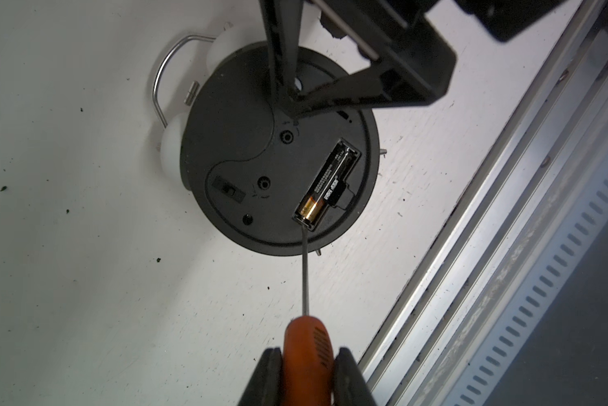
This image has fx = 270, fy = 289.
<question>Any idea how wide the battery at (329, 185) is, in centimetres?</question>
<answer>It measures about 1.9 cm.</answer>
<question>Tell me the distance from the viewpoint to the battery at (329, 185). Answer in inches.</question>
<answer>The camera is 6.8 in from the battery at (329, 185).</answer>
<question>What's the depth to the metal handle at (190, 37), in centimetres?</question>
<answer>Somewhere near 19.7 cm.</answer>
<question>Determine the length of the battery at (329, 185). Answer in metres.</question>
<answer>0.055 m.</answer>
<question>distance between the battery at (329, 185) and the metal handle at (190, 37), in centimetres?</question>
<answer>I'd say 14.3 cm.</answer>
